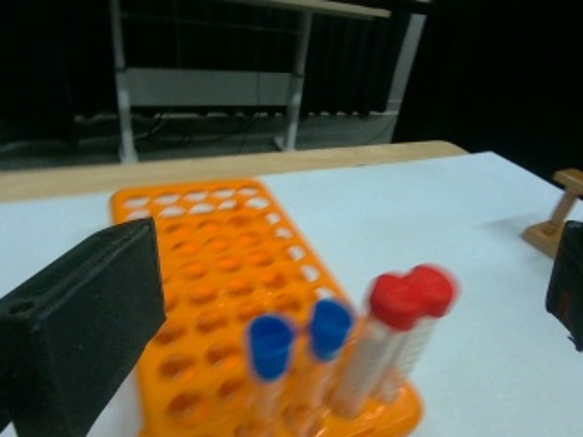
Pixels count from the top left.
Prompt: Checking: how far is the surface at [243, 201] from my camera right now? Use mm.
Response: 329 mm

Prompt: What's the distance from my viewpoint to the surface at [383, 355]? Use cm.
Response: 15.3 cm

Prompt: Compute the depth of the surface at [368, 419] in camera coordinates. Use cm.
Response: 18.1 cm

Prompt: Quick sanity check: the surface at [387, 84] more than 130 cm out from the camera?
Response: Yes

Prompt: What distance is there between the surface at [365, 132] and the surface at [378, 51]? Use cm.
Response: 50.2 cm

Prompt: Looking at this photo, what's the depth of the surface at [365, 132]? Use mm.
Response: 2436 mm

